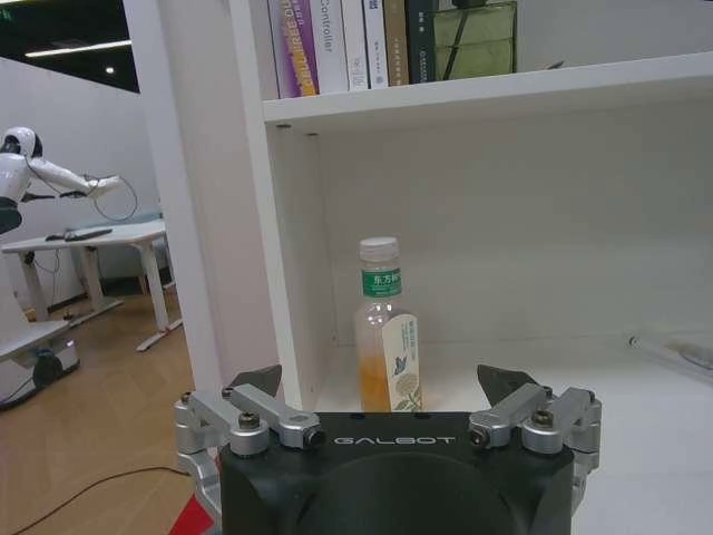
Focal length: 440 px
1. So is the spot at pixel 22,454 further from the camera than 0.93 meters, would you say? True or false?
True.
